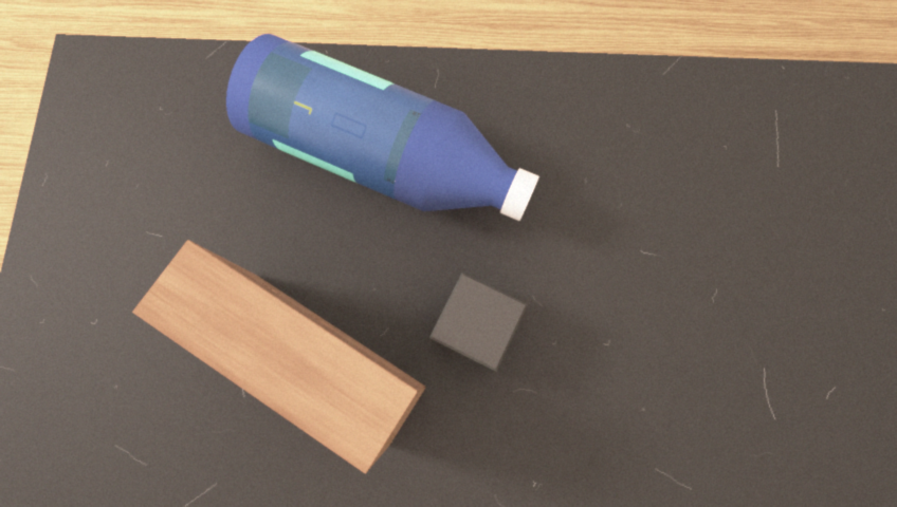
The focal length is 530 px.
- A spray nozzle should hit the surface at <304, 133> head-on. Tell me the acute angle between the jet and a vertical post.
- 50 deg.
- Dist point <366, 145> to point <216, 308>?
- 12.3 cm.
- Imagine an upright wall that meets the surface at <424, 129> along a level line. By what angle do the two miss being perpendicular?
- 3 deg.
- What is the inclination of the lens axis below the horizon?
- 77 deg.
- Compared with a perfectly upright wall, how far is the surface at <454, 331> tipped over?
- 90 deg.
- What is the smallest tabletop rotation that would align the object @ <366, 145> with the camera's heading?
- 65 deg.
